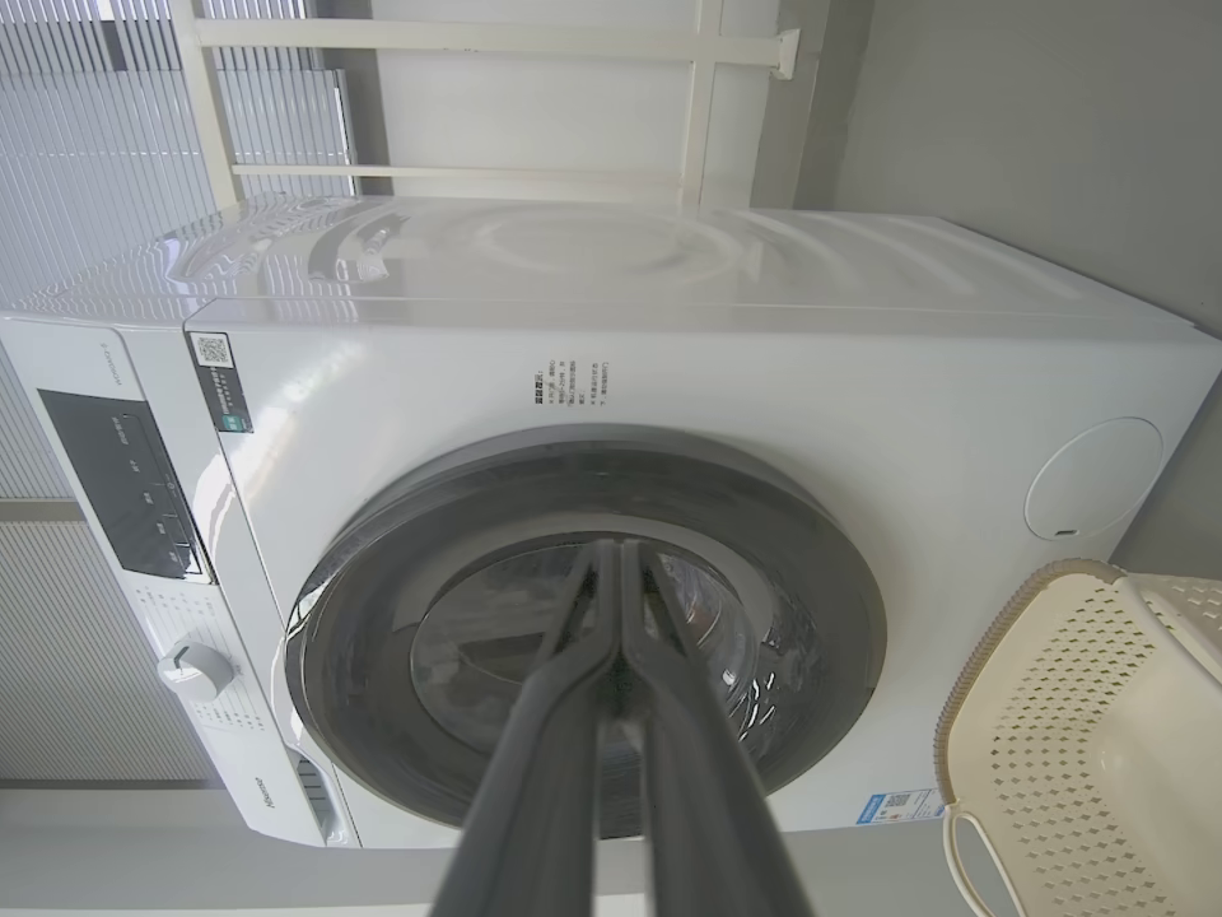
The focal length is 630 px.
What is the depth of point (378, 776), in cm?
55.5
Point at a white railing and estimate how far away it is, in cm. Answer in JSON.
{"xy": [702, 46], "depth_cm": 106.8}
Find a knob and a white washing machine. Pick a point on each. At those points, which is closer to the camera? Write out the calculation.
Knob: pixel (192, 670), depth ≈ 50.7 cm
White washing machine: pixel (379, 396), depth ≈ 39.2 cm
Comparison: 39.2 < 50.7
Closer: white washing machine
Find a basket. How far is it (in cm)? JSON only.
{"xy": [1120, 778], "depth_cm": 53.3}
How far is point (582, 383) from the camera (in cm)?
39.7
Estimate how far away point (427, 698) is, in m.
0.559
